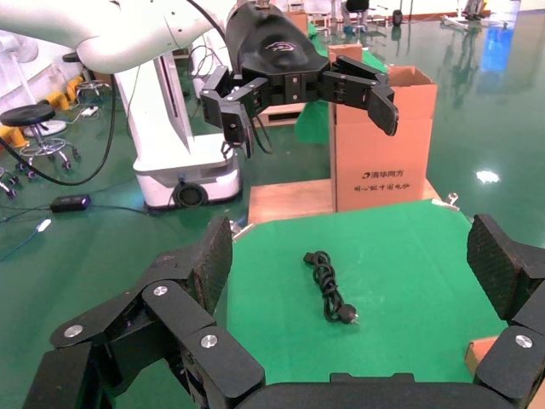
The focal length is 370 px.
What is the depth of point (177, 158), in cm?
210.1
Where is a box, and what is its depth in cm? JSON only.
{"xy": [380, 161], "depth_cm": 155.0}
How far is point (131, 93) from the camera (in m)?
1.91
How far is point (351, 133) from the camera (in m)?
1.47
